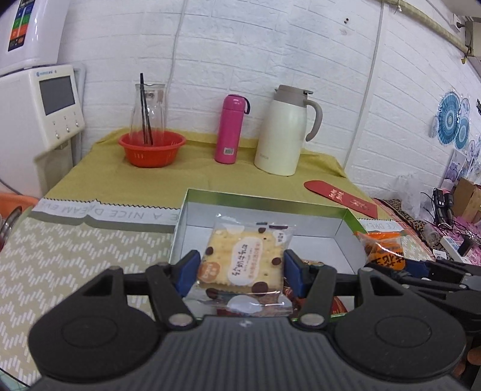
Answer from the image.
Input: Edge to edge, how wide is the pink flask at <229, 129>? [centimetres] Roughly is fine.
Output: around 6cm
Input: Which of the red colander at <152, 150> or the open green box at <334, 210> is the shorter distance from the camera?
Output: the open green box
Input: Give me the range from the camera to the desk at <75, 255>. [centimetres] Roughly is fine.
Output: around 24cm
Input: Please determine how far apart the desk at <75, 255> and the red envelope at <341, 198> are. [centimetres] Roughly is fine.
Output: around 62cm
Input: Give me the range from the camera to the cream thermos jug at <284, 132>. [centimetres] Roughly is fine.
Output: around 60cm
